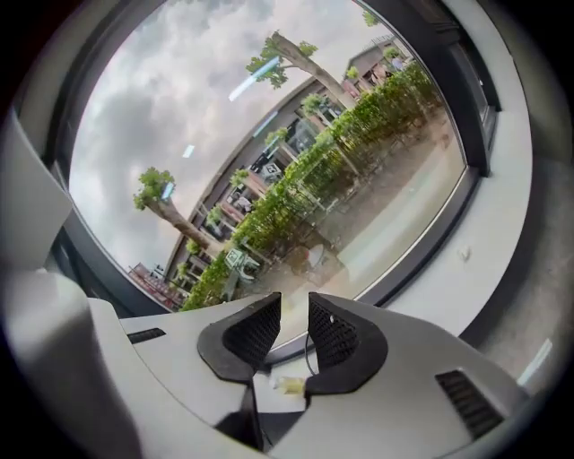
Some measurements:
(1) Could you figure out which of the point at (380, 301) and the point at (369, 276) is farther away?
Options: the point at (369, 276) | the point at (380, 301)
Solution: the point at (369, 276)
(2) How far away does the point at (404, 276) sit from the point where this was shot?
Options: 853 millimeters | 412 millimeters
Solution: 412 millimeters
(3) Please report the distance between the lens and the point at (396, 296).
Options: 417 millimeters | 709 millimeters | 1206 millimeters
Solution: 417 millimeters
